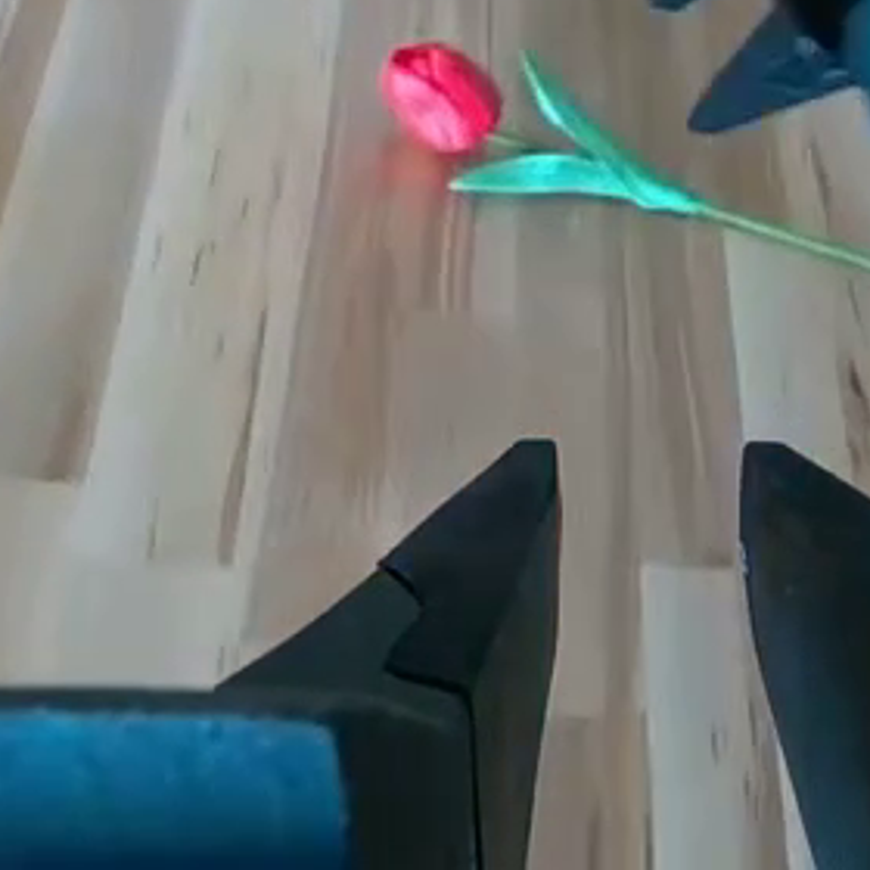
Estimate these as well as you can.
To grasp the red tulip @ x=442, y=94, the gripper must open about 4.5 cm.
